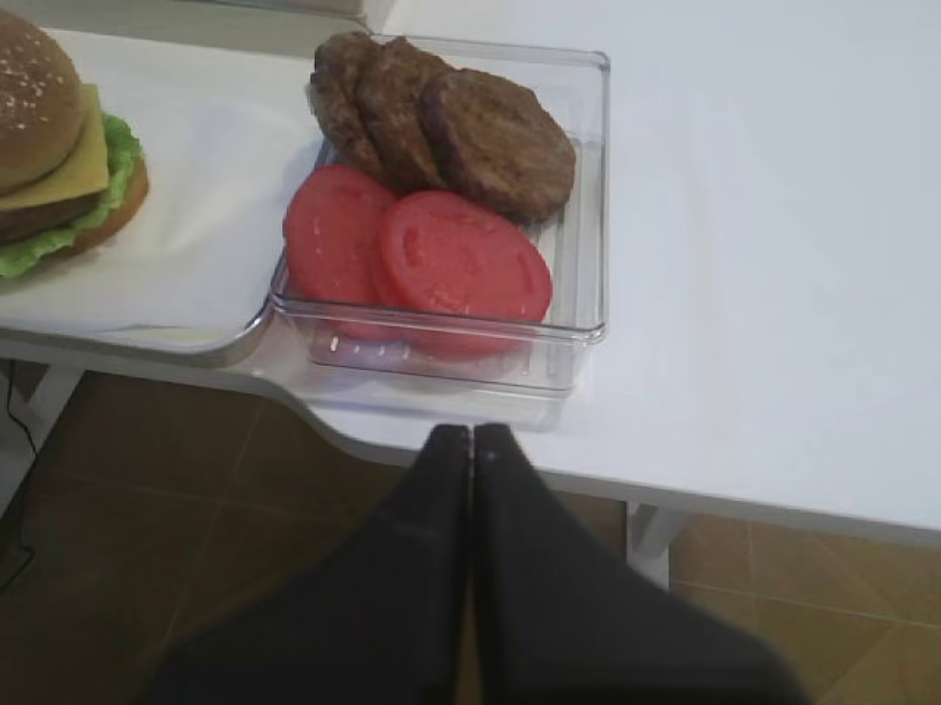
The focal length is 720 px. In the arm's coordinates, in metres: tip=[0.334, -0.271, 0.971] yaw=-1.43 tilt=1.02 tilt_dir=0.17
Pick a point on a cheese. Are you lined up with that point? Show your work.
Cheese: pixel (83, 172)
Where the gripper would land if lowered vertically: (485, 703)
Gap right in the image ≈ -0.182 m
Gap up in the image ≈ 0.210 m
Image right, in the arm's axes = (cos(yaw), sin(yaw)) = (cos(-1.43), sin(-1.43)) = (0.140, -0.990)
Image up, in the arm's axes = (-sin(yaw), cos(yaw)) = (0.990, 0.140)
Move = gap right × image right + gap up × image up = -0.182 × (0.140, -0.990) + 0.210 × (0.990, 0.140) = (0.182, 0.210) m
Target = tip + move = (0.334, -0.271) + (0.182, 0.210) = (0.516, -0.061) m
Distance to move = √(0.182² + 0.210²) = 0.278 m
Lined up (within 0.02 m)? 0.278 ≥ 0.02, so no
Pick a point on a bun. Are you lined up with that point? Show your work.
Bun: pixel (40, 88)
Where the gripper would land if lowered vertically: (485, 703)
Gap right in the image ≈ -0.194 m
Gap up in the image ≈ 0.229 m
Image right, in the arm's axes = (cos(yaw), sin(yaw)) = (cos(-1.43), sin(-1.43)) = (0.140, -0.990)
Image up, in the arm's axes = (-sin(yaw), cos(yaw)) = (0.990, 0.140)
Move = gap right × image right + gap up × image up = -0.194 × (0.140, -0.990) + 0.229 × (0.990, 0.140) = (0.200, 0.224) m
Target = tip + move = (0.334, -0.271) + (0.200, 0.224) = (0.534, -0.047) m
Distance to move = √(0.200² + 0.224²) = 0.300 m
Lined up (within 0.02 m)? 0.300 ≥ 0.02, so no
